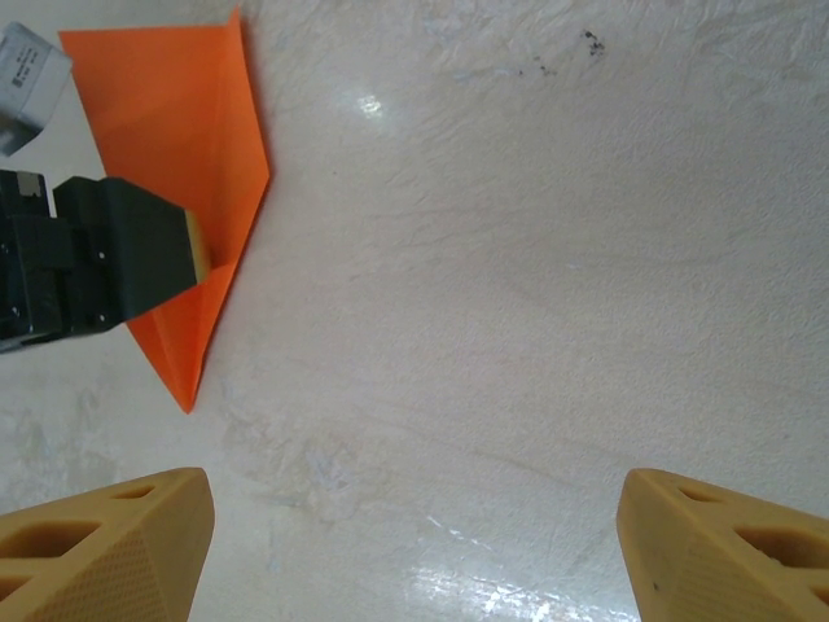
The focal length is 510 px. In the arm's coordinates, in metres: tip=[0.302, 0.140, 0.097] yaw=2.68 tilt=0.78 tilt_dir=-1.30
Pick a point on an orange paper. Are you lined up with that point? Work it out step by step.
Orange paper: pixel (165, 91)
Spot straight below the gripper: (562, 430)
Error right in the image ≈ -0.196 m
Error up in the image ≈ 0.160 m
Image right, in the arm's axes = (cos(yaw), sin(yaw)) = (cos(2.68), sin(2.68)) = (-0.895, 0.445)
Image up, in the arm's axes = (-sin(yaw), cos(yaw)) = (-0.445, -0.895)
Move = error right × image right + error up × image up = -0.196 × (-0.895, 0.445) + 0.160 × (-0.445, -0.895) = (0.104, -0.230) m
Target = tip + move = (0.302, 0.140) + (0.104, -0.230) = (0.406, -0.090) m
Distance to move = √(0.104² + (-0.230)²) = 0.252 m
Lined up (within 0.02 m)? 0.252 ≥ 0.02, so no
